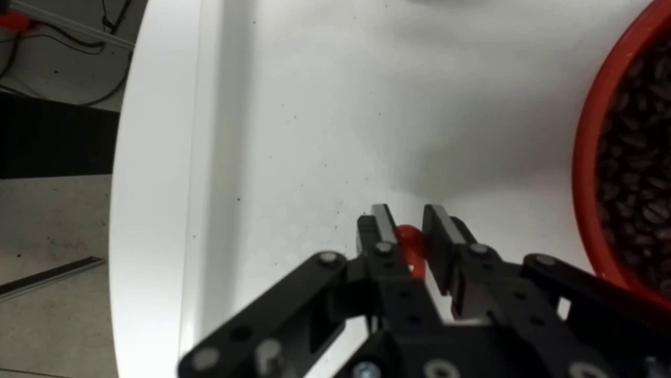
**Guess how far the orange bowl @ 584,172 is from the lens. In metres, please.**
Close to 0.173 metres.

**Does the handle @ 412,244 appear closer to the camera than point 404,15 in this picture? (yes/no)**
Yes

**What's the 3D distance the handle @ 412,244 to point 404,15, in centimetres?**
The distance is about 11.9 centimetres.

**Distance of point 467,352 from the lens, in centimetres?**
7.8 centimetres from the camera.

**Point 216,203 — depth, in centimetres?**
That's 21.1 centimetres.

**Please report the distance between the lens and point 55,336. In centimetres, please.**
It's 121.8 centimetres away.

